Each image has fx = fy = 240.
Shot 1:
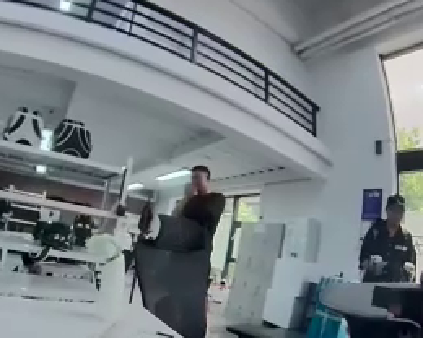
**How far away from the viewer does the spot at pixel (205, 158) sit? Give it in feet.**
15.0 feet

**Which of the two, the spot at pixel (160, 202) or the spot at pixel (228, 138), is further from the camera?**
the spot at pixel (160, 202)

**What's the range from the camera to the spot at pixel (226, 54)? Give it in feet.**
11.2 feet

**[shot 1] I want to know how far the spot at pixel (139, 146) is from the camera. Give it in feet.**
13.8 feet

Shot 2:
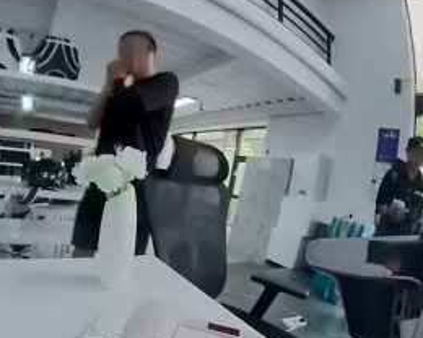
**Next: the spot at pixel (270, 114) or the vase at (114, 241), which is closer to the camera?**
the vase at (114, 241)

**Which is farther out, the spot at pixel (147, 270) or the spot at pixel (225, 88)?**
the spot at pixel (225, 88)

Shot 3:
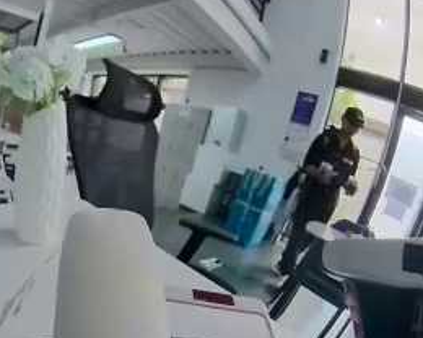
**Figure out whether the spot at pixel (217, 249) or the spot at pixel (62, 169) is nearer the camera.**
the spot at pixel (62, 169)

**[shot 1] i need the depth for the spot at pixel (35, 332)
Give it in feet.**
1.2 feet

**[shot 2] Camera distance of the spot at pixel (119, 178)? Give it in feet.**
1.2 feet

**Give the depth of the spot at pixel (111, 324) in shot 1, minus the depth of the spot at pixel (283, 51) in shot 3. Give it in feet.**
-10.7 feet

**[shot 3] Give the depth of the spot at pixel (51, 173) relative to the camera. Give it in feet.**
0.9 feet

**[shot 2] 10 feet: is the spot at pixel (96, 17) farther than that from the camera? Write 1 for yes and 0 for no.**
0

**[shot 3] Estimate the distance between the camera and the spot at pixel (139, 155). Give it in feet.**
3.0 feet

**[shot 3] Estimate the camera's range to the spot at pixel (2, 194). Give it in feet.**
5.3 feet

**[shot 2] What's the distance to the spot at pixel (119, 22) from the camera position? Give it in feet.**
7.9 feet

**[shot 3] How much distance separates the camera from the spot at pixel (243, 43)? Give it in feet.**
10.5 feet

